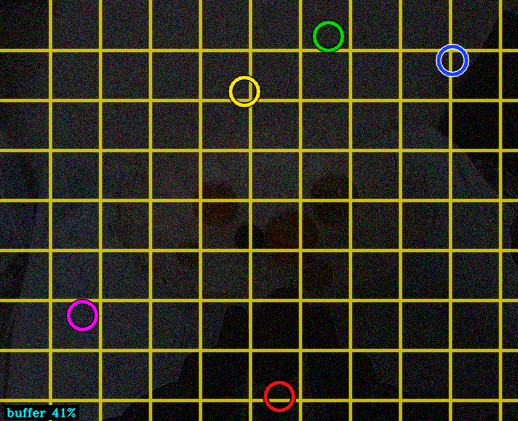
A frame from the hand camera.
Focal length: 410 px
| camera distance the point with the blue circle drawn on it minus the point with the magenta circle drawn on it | 25 centimeters. |
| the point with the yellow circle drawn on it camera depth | 46 centimeters. |
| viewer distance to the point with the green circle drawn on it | 46 centimeters. |
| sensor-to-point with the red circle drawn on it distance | 25 centimeters. |
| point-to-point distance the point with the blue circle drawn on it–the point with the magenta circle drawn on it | 62 centimeters. |
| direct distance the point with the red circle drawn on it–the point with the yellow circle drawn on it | 34 centimeters. |
